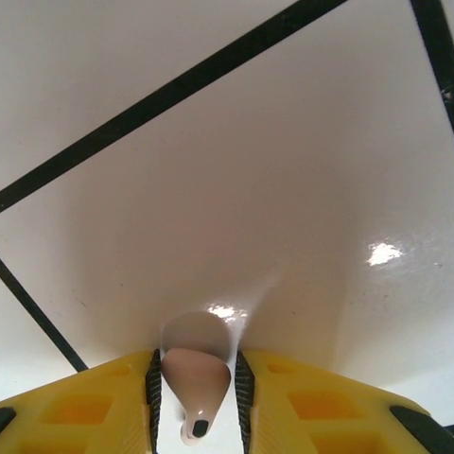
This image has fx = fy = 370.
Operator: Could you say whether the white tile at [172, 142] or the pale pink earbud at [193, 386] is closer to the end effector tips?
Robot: The pale pink earbud
